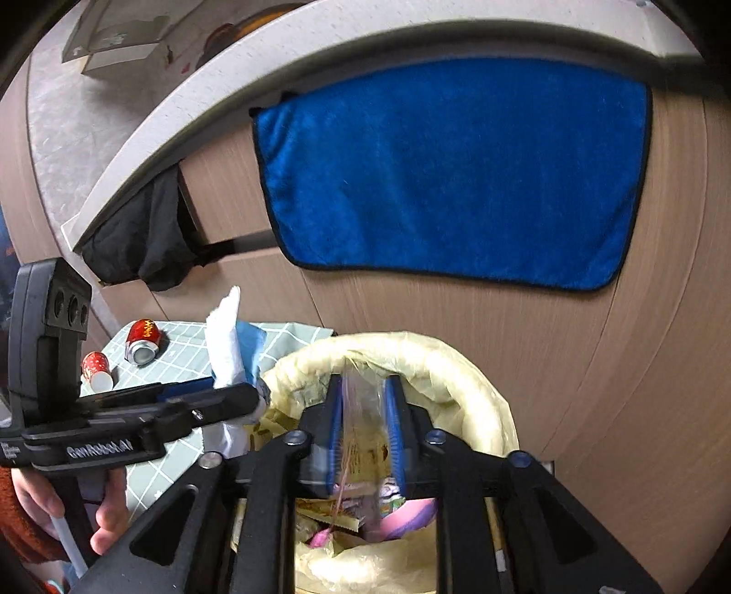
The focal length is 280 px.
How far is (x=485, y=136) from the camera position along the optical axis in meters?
0.174

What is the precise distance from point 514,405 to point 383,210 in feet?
1.070

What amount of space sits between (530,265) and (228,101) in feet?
1.103

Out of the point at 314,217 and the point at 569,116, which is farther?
the point at 314,217

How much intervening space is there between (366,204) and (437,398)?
0.619 feet

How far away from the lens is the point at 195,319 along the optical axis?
484mm

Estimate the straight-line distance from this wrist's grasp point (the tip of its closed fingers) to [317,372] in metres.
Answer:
0.158

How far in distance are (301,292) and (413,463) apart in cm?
30.3

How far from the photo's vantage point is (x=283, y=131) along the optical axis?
0.217m

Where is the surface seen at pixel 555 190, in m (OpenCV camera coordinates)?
(0.158, -0.099, 0.178)

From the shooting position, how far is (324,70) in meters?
0.178

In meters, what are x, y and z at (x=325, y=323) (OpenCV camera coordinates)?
(-0.050, 0.018, 0.370)

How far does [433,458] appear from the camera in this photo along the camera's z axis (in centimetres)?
6.9

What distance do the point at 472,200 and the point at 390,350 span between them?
6.05 inches

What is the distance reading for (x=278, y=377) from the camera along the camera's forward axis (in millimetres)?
259

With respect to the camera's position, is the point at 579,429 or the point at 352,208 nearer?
the point at 352,208

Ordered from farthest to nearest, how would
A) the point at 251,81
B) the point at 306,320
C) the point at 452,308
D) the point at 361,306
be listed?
1. the point at 306,320
2. the point at 361,306
3. the point at 452,308
4. the point at 251,81

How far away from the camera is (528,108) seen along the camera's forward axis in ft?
0.479

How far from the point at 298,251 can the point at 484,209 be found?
0.630 ft

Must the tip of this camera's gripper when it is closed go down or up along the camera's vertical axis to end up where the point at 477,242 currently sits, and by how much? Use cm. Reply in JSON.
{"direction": "up", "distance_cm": 9.7}

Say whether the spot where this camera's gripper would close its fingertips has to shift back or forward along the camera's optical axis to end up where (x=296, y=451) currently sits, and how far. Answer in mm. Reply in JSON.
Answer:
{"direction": "back", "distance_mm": 60}

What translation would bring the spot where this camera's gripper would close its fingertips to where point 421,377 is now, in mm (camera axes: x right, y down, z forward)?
(51, 25, 119)

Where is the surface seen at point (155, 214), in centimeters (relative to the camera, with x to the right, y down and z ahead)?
(-31.4, -14.3, 32.0)

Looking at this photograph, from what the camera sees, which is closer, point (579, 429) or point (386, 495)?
point (386, 495)

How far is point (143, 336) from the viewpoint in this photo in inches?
15.31

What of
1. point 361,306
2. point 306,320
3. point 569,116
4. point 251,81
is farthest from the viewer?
point 306,320

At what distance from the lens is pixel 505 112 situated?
0.511 ft
